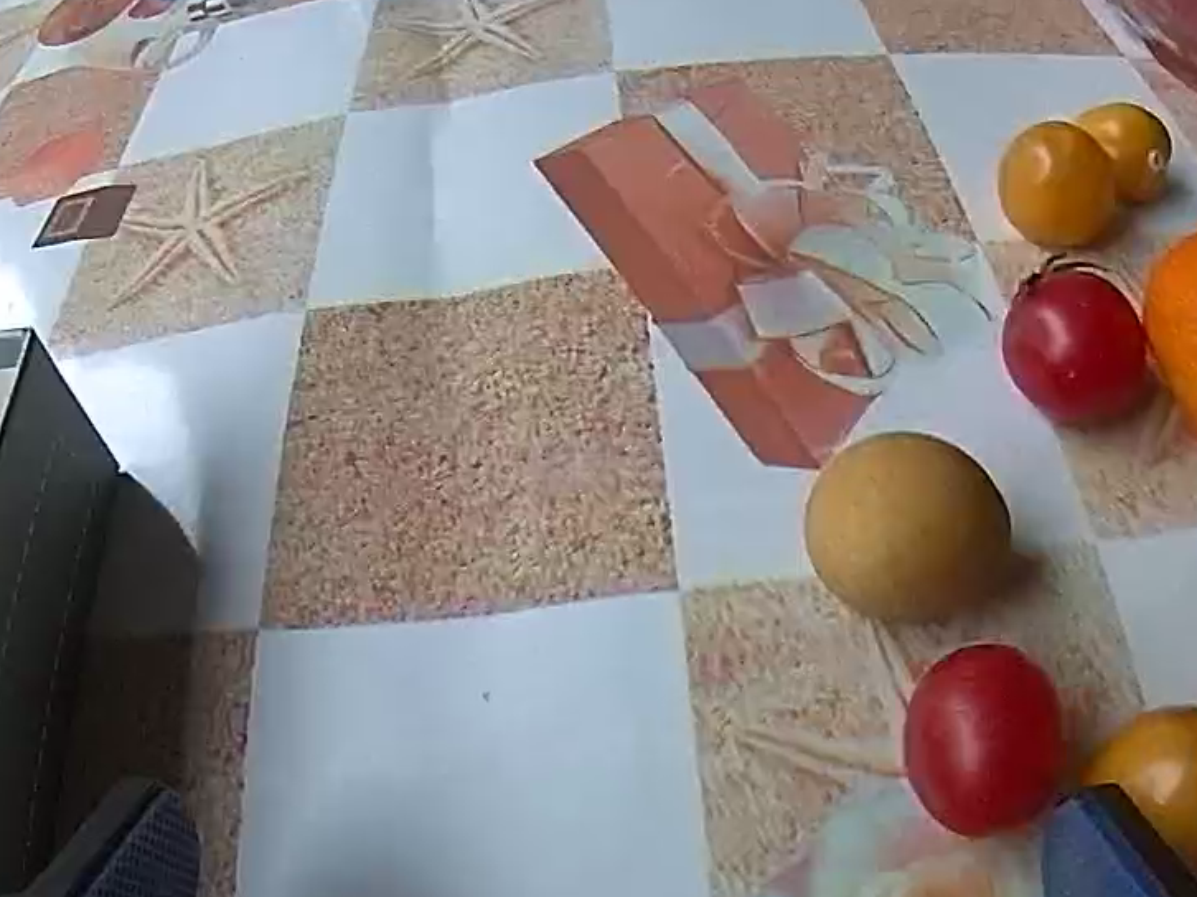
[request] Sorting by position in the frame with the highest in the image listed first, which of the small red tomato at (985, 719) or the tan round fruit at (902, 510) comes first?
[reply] the tan round fruit
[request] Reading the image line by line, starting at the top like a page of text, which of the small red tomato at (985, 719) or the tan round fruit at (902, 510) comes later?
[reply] the small red tomato
